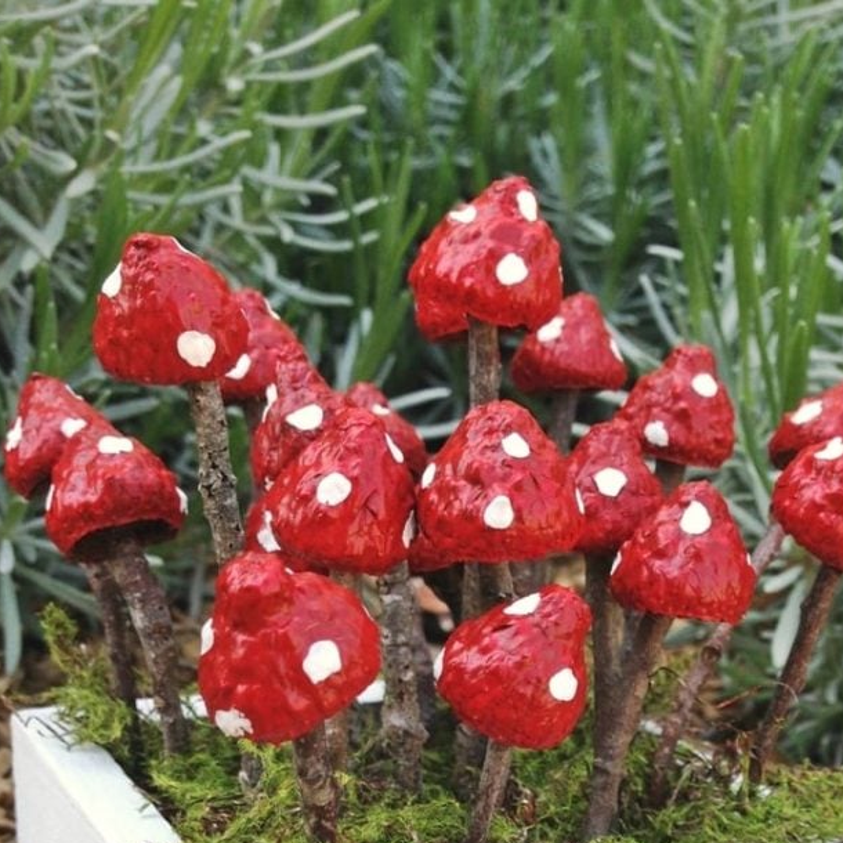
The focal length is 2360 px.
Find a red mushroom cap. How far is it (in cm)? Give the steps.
Location: (282, 650)
Opposite edges: (252, 738), (310, 572)
Size in pixels = sqrt((310 - 252)^2 + (738 - 572)^2) = 176 px
Actual size: about 2.6 cm
Depth = focal length * actual size / size in pixels = 2360 * 2.6 / 176 = 34.9 cm
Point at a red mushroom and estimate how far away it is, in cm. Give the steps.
Location: (366, 541)
Opposite edges: (330, 416), (416, 789)
Size in pixels = sqrt((416 - 330)^2 + (789 - 416)^2) = 383 px
Actual size: about 6.0 cm
Depth = focal length * actual size / size in pixels = 2360 * 6.0 / 383 = 37.0 cm
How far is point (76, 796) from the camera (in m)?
0.43
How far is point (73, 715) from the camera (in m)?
0.46
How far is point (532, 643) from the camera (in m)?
0.37
